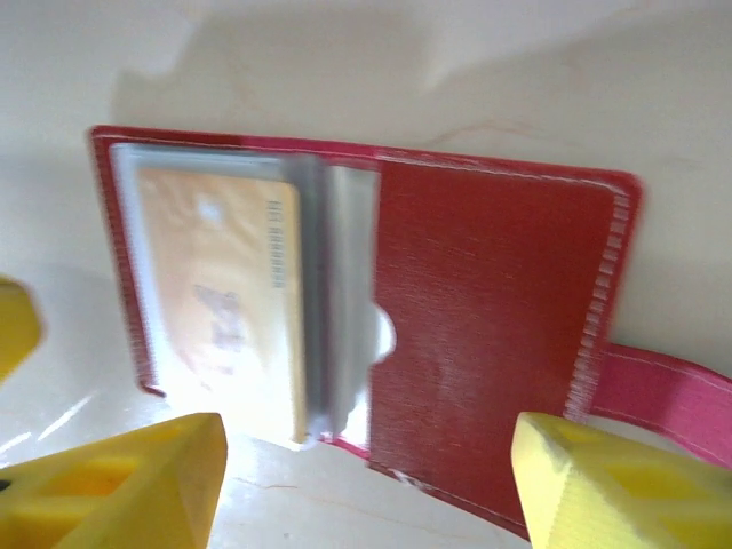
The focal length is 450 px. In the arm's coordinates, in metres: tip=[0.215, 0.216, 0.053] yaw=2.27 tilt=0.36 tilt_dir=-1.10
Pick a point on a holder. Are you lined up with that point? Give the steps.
Holder: at (492, 332)
Going straight down, the gripper lands at: (413, 353)
Offset right in the picture ≈ 0.020 m
Offset up in the picture ≈ 0.012 m
Picture right, in the arm's axes = (cos(yaw), sin(yaw)) = (cos(2.27), sin(2.27)) = (-0.644, 0.765)
Picture up, in the arm's axes = (-sin(yaw), cos(yaw)) = (-0.765, -0.644)
Move = offset right × picture right + offset up × picture up = 0.020 × (-0.644, 0.765) + 0.012 × (-0.765, -0.644) = (-0.022, 0.008) m
New position = tip + move = (0.215, 0.216) + (-0.022, 0.008) = (0.193, 0.224) m
Distance to move = √((-0.022)² + 0.008²) = 0.023 m
Lined up (within 0.02 m)? 0.023 ≥ 0.02, so no
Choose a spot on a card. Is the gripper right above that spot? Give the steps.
Card: at (223, 297)
Going straight down, the gripper lands at: (413, 353)
Offset right in the picture ≈ -0.058 m
Offset up in the picture ≈ 0.008 m
Picture right, in the arm's axes = (cos(yaw), sin(yaw)) = (cos(2.27), sin(2.27)) = (-0.644, 0.765)
Picture up, in the arm's axes = (-sin(yaw), cos(yaw)) = (-0.765, -0.644)
Move = offset right × picture right + offset up × picture up = -0.058 × (-0.644, 0.765) + 0.008 × (-0.765, -0.644) = (0.031, -0.050) m
New position = tip + move = (0.215, 0.216) + (0.031, -0.050) = (0.246, 0.166) m
Distance to move = √(0.031² + (-0.050)²) = 0.059 m
Lined up (within 0.02 m)? 0.059 ≥ 0.02, so no
